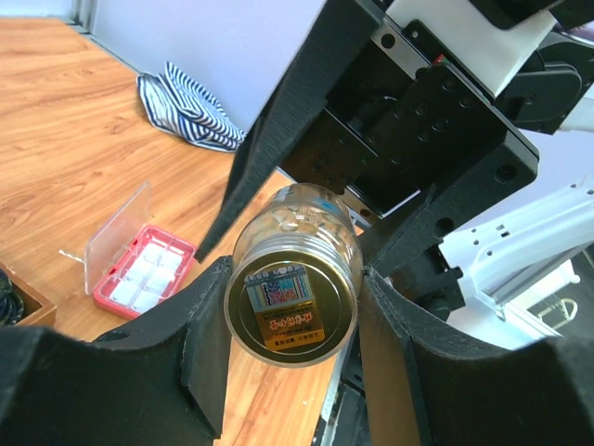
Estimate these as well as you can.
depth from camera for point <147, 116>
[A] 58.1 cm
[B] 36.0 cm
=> [A]
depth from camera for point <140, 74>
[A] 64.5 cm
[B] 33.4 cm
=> [A]
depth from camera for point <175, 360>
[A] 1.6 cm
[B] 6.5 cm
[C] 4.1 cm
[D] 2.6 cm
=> [B]
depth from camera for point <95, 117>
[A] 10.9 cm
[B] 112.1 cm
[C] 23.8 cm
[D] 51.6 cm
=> [D]
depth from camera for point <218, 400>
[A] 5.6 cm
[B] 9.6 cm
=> [B]
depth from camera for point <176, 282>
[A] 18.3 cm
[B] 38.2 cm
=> [B]
